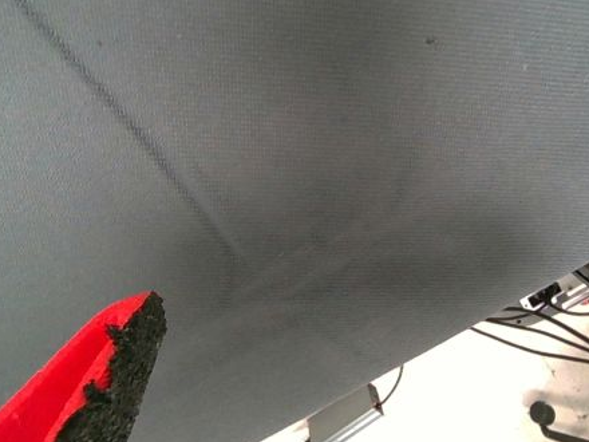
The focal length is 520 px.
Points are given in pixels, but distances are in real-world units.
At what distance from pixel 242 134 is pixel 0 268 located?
71 mm

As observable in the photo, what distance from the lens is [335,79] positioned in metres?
0.121

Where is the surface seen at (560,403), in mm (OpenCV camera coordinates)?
(773, 533, 1476)

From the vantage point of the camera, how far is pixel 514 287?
6.15 inches

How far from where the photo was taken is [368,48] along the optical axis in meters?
0.119

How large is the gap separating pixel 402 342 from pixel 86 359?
10.6 cm

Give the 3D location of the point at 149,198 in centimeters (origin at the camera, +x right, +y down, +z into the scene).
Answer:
(-3.6, -0.6, 13.2)

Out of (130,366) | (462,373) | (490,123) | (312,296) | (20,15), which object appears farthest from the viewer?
(462,373)

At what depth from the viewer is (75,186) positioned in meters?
0.129

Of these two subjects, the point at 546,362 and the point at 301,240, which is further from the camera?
the point at 546,362

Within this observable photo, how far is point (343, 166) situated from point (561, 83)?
60 millimetres

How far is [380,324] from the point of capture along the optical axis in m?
0.158

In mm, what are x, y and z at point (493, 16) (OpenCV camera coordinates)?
(47, -48, 117)

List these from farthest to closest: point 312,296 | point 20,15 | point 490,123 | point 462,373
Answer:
point 462,373 > point 312,296 > point 490,123 > point 20,15

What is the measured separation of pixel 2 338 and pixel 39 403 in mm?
90

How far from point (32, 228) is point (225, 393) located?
74mm

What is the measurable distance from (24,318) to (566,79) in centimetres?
15.6

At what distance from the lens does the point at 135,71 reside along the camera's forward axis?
117 millimetres

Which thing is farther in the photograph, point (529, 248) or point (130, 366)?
point (529, 248)

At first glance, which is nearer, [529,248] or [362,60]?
[362,60]

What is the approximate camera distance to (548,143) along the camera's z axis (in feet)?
0.442

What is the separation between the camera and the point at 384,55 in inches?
4.71

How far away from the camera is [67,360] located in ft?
0.254
